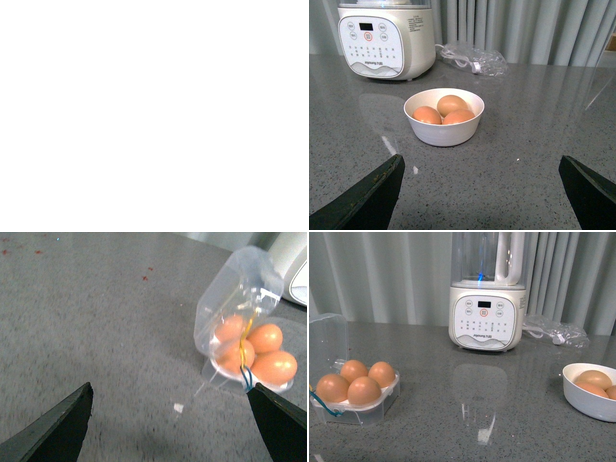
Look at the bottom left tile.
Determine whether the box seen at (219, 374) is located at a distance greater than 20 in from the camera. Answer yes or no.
No.

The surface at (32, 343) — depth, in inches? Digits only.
9

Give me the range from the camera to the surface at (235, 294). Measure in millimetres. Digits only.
150

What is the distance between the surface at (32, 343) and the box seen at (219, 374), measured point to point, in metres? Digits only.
0.22

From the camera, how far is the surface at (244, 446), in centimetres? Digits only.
19

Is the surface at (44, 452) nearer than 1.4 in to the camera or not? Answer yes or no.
No.

